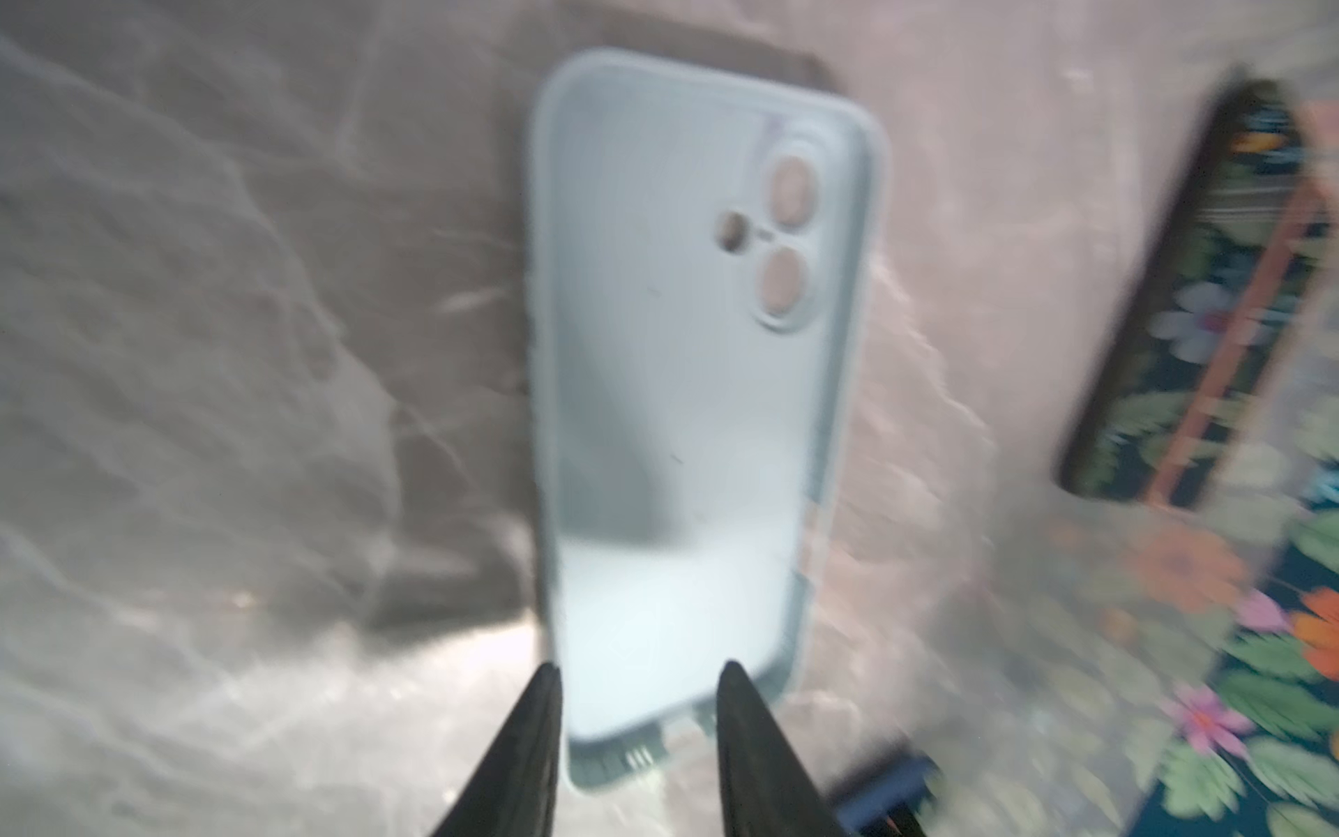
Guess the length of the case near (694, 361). Maybe 161 mm.
